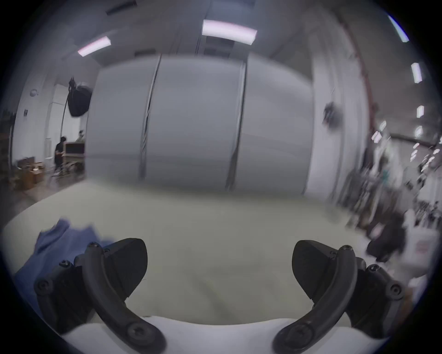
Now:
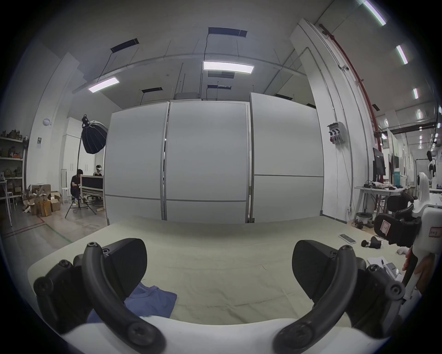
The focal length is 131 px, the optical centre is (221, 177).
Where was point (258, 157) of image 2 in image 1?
[246, 122]
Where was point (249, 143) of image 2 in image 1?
[239, 106]
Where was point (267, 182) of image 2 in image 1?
[253, 151]
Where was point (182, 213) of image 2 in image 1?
[162, 172]
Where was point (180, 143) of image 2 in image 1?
[165, 100]
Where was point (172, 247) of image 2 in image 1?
[143, 200]
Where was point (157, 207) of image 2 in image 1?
[135, 166]
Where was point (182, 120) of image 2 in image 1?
[171, 77]
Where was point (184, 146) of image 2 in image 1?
[169, 103]
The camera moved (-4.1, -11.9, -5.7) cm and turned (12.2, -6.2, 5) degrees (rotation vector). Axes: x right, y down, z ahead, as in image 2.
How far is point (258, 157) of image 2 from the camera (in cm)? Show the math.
Match in image 1: (246, 122)
Lens distortion: too large to triangulate
Estimated depth ≈ 150.2 cm
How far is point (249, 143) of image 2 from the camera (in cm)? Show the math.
Match in image 1: (239, 106)
Lens distortion: too large to triangulate
Estimated depth ≈ 151.7 cm
